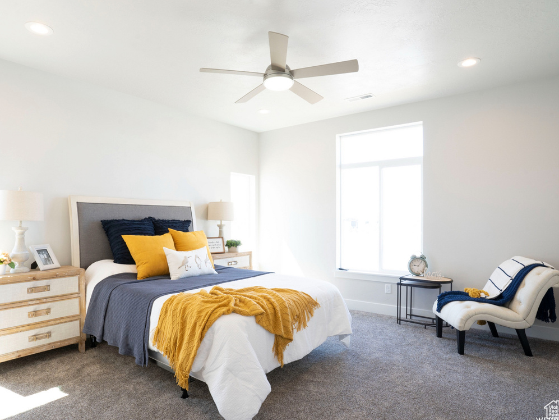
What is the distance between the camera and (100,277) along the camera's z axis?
325cm

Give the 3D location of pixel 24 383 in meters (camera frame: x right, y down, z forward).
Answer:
(-1.86, 1.26, 2.57)

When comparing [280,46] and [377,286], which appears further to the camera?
[377,286]

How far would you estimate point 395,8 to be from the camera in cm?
240

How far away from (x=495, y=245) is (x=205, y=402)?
11.0 ft

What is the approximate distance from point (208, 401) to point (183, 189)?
2.99 metres

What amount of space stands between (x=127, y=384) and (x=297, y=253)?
3.22 m

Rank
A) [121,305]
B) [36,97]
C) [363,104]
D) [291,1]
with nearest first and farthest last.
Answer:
[291,1], [121,305], [36,97], [363,104]

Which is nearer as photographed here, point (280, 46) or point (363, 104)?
point (280, 46)

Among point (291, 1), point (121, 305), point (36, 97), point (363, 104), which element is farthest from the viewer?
point (363, 104)

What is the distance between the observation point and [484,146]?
3.90 metres

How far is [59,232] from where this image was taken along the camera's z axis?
353 centimetres

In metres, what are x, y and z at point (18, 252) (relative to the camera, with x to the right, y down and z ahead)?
(-2.24, 0.36, 3.02)

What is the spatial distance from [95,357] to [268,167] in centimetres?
364

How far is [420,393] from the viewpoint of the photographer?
242cm

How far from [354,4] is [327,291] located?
2.24 m

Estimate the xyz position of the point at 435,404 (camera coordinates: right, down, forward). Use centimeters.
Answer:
(102, 126, 227)

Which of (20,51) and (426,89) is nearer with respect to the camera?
(20,51)

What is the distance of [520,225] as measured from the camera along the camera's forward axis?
3695 millimetres

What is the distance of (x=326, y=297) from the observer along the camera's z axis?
3.01m

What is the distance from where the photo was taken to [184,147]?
475 cm

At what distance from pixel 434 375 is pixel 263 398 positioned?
146cm

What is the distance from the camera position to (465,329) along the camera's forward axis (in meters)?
3.06
